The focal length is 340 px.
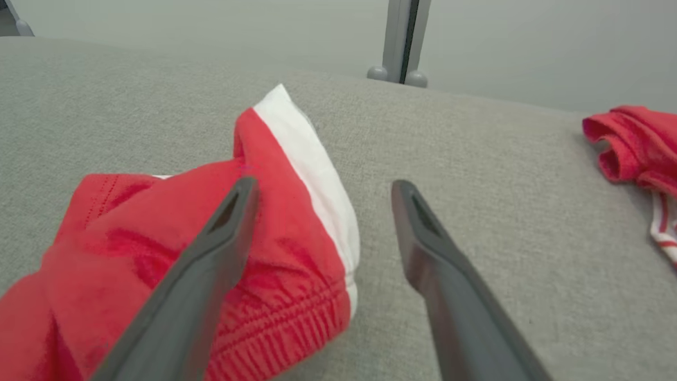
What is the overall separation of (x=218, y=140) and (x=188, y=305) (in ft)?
0.62

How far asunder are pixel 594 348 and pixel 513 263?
4.6 cm

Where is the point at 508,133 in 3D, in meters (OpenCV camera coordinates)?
(0.131, -0.044, 0.261)

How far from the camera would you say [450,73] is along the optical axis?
1.841 ft

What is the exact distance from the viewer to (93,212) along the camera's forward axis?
166mm

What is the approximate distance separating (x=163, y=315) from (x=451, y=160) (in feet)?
0.67

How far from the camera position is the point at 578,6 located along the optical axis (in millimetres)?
442

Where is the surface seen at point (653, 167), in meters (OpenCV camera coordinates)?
(0.189, -0.014, 0.201)

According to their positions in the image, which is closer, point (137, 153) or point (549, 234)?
point (549, 234)

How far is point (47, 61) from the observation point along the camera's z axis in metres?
0.35

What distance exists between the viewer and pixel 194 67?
1.117 ft

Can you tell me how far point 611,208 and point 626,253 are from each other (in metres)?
0.04

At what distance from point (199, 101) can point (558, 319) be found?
28.2cm

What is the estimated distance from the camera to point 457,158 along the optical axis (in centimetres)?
23.2

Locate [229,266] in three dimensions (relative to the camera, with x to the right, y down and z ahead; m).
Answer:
(-0.027, 0.018, 0.082)

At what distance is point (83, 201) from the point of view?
172mm

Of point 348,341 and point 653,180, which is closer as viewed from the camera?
point 348,341

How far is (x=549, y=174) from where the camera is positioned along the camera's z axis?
224mm

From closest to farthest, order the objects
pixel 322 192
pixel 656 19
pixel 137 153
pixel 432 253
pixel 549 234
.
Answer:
pixel 432 253
pixel 322 192
pixel 549 234
pixel 137 153
pixel 656 19

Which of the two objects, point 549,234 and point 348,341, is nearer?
point 348,341

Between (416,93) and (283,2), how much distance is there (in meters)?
0.38

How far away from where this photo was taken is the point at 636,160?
0.21 meters

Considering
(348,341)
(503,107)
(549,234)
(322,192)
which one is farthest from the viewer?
(503,107)
